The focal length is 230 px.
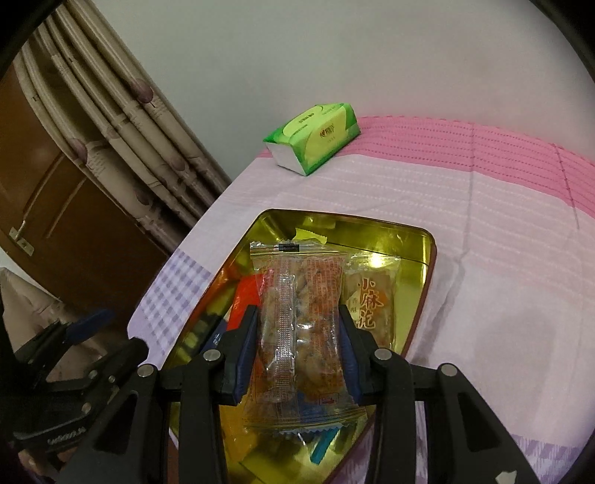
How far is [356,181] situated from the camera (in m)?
0.277

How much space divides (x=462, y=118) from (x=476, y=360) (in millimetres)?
358

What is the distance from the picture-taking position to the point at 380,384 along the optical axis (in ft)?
0.216

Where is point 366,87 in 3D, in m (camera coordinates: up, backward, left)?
(0.296, -0.320, -0.127)

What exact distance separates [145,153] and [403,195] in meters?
0.889

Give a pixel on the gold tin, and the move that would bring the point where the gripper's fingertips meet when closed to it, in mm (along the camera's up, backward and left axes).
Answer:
[427, 238], offset (46, -11, -90)

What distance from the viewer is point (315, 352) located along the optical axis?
97mm

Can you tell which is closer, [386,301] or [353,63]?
[386,301]

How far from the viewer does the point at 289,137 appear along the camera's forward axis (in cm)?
30.3

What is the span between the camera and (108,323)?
0.157 metres

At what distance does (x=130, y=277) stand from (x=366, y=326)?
1123mm

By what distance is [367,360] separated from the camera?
75 millimetres

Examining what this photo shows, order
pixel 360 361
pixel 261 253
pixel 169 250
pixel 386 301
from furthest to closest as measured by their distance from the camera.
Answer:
pixel 169 250 → pixel 386 301 → pixel 261 253 → pixel 360 361

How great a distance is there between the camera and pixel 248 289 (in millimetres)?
210

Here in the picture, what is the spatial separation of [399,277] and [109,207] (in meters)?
0.981

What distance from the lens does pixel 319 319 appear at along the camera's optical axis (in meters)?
0.105

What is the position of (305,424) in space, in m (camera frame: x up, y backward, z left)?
(-0.078, -0.083, -0.004)

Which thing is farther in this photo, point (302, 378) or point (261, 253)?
point (261, 253)

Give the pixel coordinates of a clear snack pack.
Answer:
(297, 320)
